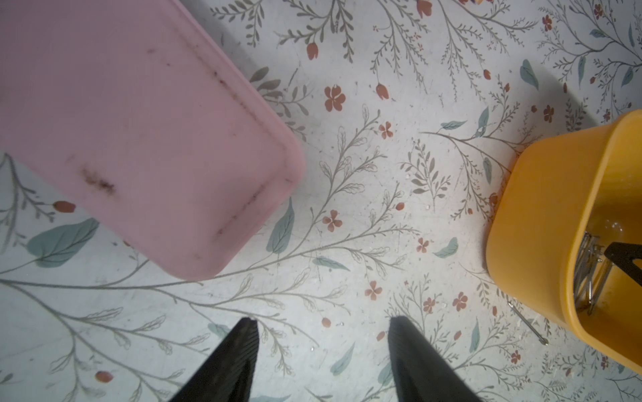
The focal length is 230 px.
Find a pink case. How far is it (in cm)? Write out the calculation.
Pixel: (138, 122)
Endpoints: (69, 199), (199, 25)
Apparent span = sqrt((199 - 69)^2 + (199 - 25)^2) = 217 px
True span: about 8.8 cm
Depth = focal length * true span / apparent span = 230 * 8.8 / 217 = 9.3 cm
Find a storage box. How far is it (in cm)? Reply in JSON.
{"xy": [541, 226], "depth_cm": 16.5}
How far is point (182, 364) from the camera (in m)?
0.134
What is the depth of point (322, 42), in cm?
15.1
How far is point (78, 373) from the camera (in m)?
0.118
